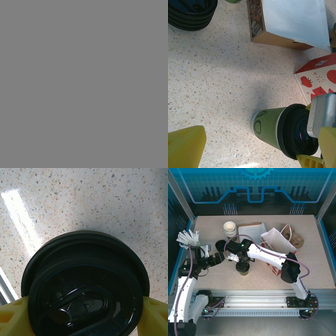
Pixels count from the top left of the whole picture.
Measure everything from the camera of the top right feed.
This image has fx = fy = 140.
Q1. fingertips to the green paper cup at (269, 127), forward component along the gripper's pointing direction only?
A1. Roughly 10.6 cm ahead of the tips.

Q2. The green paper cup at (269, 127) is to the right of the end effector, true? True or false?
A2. True.

